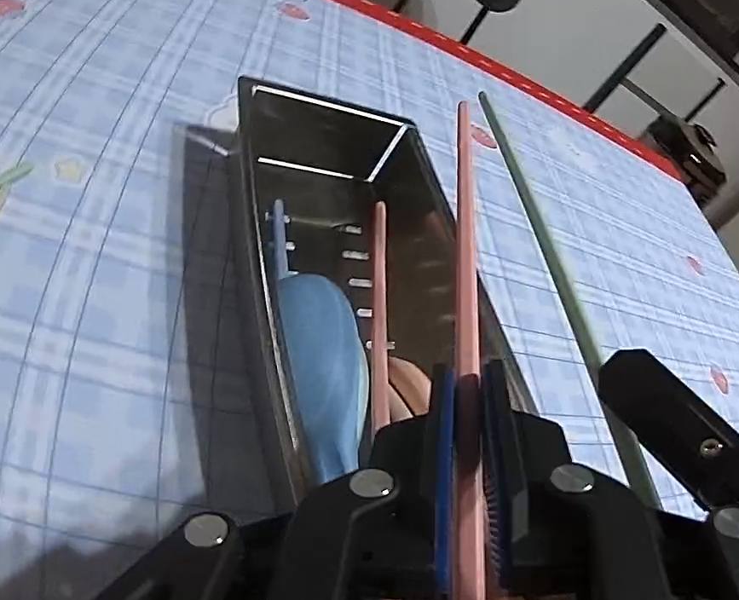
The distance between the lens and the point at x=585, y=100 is 1363 millimeters.
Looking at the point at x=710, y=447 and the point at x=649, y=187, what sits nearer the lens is the point at x=710, y=447.
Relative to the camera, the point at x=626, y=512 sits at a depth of 68 millimeters.
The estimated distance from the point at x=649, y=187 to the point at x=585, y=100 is 1005 millimeters.
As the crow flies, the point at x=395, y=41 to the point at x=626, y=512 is 440 millimeters.
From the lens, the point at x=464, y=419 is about 115 millimeters away.
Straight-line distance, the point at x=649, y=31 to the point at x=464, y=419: 1502 millimeters.
